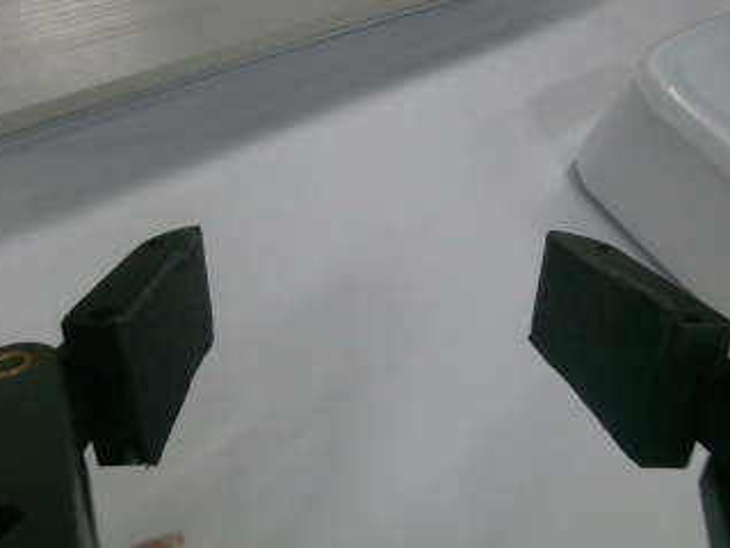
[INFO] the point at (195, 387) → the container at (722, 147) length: 0.210 metres.
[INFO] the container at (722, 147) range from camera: 0.192 metres.
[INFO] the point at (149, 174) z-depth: 0.197 metres.
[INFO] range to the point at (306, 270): 0.192 metres.
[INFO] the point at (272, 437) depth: 0.157 metres.
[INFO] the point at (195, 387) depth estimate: 0.159 metres.
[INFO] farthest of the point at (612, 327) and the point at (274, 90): The point at (274, 90).
